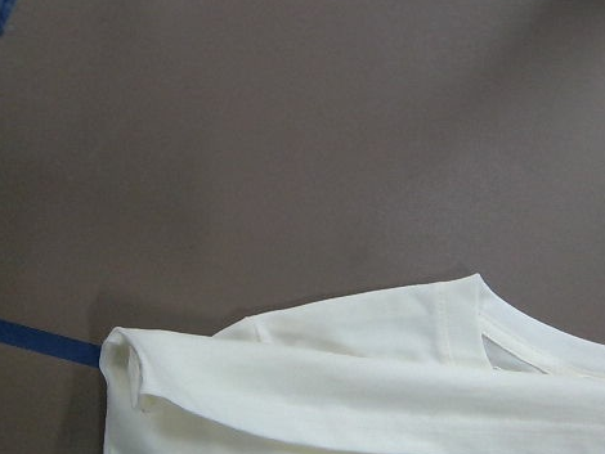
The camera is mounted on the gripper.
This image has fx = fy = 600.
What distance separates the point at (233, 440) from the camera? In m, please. 0.288 meters
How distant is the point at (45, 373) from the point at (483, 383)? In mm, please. 224 millimeters
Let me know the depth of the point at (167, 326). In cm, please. 29.5 centimeters
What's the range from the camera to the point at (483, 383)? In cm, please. 32.9 centimeters
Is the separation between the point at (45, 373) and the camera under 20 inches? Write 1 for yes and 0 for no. 1
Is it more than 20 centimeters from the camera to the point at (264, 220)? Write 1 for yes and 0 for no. 1
